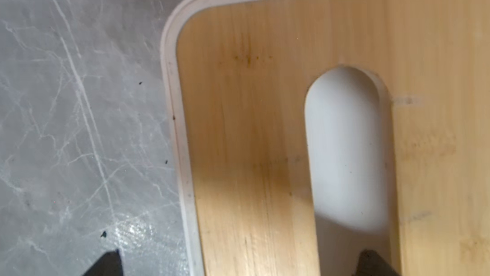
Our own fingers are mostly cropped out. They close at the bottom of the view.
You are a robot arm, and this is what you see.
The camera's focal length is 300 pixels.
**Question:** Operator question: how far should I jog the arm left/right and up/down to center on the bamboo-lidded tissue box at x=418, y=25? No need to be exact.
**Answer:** 6 cm right and 6 cm up.

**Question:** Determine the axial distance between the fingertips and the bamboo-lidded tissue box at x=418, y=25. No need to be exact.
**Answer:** Roughly 4 cm.

